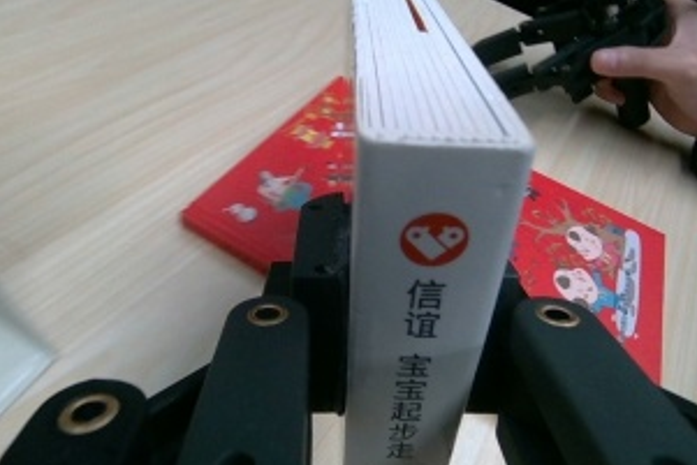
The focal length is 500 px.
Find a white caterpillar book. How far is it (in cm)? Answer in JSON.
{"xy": [445, 139], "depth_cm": 5.2}
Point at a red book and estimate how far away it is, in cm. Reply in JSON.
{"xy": [589, 255], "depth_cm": 29.6}
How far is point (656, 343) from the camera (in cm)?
26.1
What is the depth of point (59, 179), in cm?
26.4
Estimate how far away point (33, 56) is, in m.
0.331
